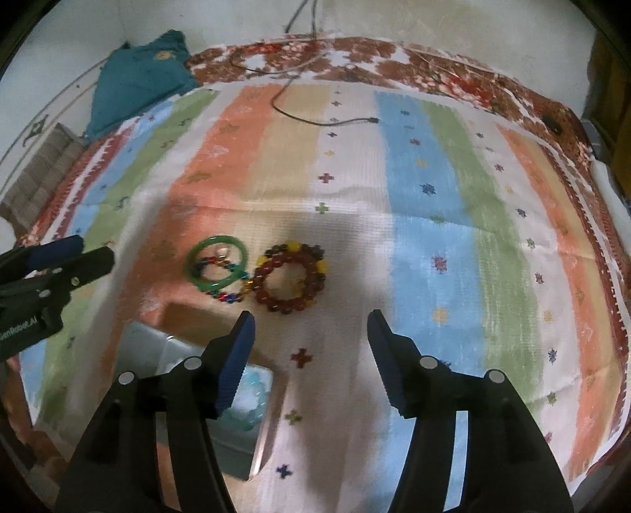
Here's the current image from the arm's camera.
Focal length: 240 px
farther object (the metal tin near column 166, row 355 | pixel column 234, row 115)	pixel column 234, row 115
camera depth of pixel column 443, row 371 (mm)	68
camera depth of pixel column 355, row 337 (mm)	219
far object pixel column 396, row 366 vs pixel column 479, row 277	pixel column 479, row 277
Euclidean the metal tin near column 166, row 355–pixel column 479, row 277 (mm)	366
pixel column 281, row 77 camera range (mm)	506
